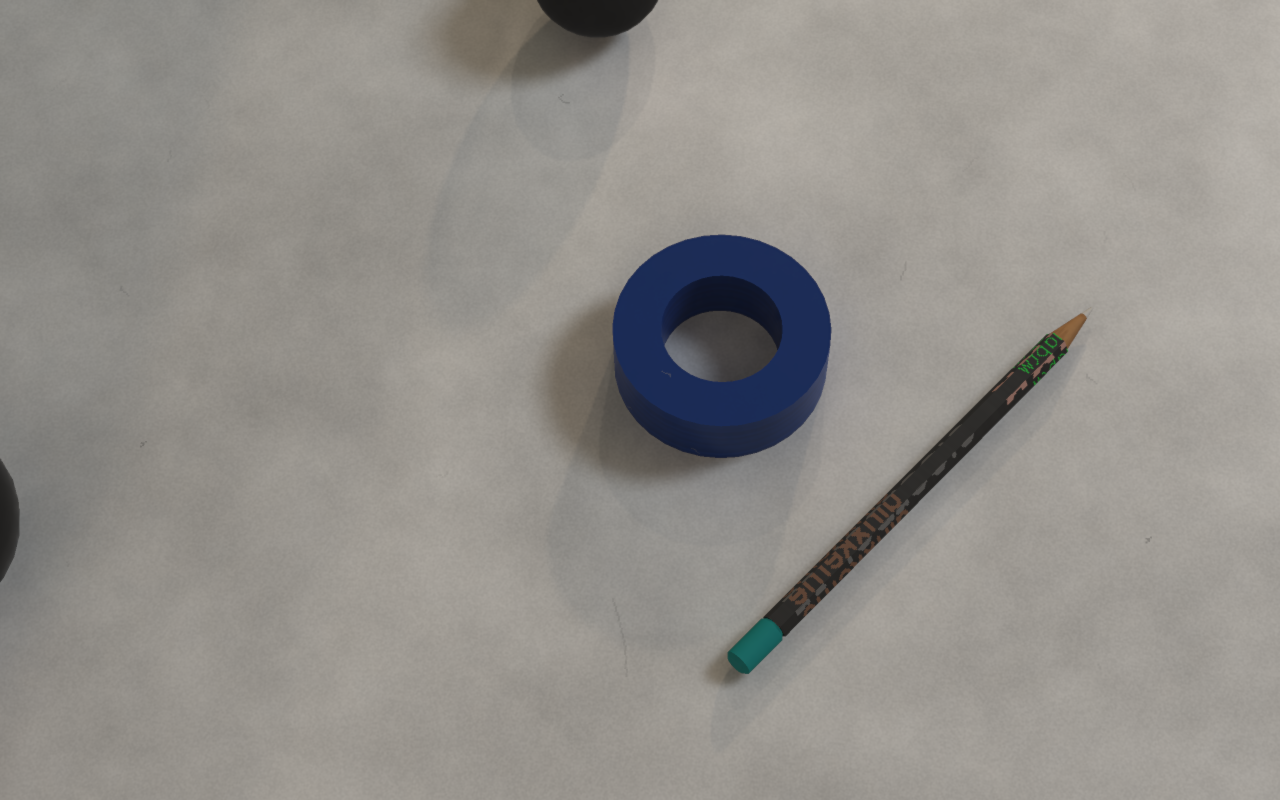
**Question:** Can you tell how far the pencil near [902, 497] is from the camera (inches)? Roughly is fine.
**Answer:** roughly 22in

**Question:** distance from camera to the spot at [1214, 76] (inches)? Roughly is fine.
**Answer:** roughly 24in

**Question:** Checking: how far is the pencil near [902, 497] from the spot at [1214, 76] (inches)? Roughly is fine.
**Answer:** roughly 7in

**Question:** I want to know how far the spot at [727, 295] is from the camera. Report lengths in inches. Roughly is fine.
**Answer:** roughly 23in

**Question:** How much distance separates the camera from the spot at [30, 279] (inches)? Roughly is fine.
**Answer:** roughly 23in

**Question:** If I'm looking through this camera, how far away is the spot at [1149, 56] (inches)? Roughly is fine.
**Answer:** roughly 24in

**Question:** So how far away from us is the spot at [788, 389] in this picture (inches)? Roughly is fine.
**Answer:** roughly 22in

